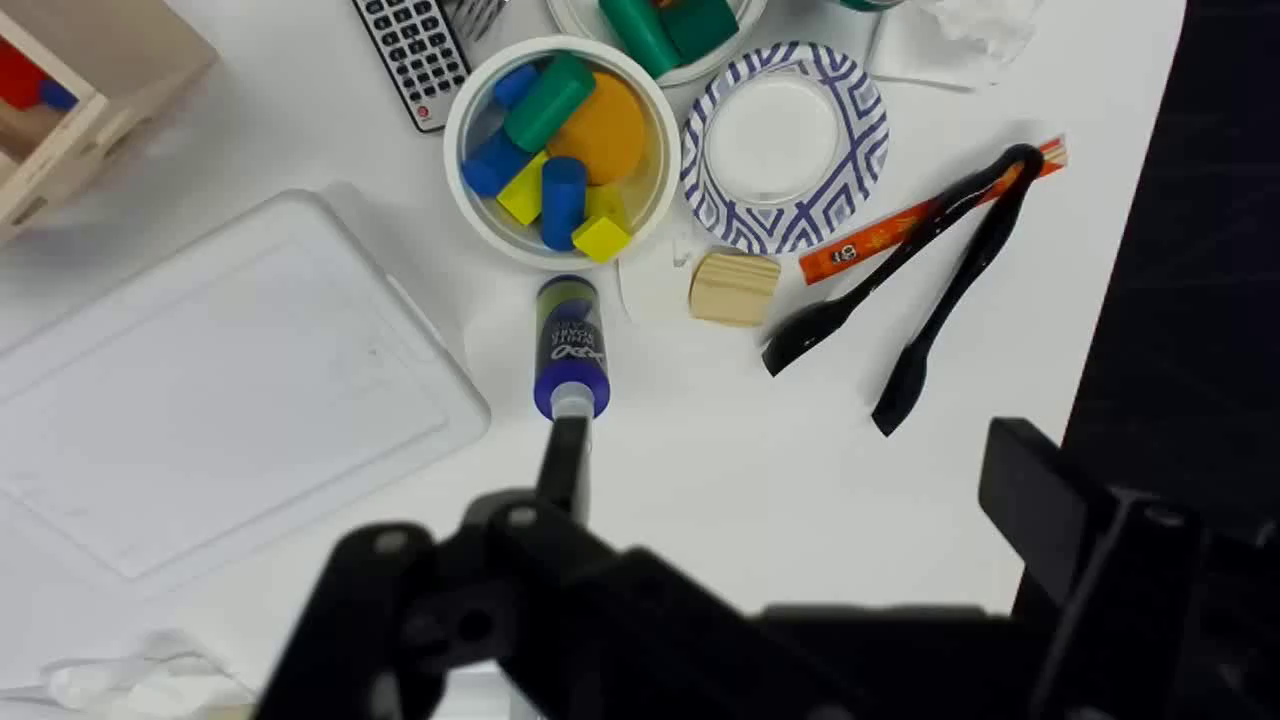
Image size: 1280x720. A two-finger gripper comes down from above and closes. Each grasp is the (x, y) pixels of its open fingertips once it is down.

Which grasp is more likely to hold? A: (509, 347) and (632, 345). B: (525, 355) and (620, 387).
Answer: B

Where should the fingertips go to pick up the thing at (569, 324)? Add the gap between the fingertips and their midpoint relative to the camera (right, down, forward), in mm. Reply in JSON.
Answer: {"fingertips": [[510, 368], [631, 368]], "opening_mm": 81, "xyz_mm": [-50, 4, 494]}

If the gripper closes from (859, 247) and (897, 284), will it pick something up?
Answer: Yes

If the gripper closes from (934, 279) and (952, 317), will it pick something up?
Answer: Yes

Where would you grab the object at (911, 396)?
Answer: [[866, 246], [896, 280]]

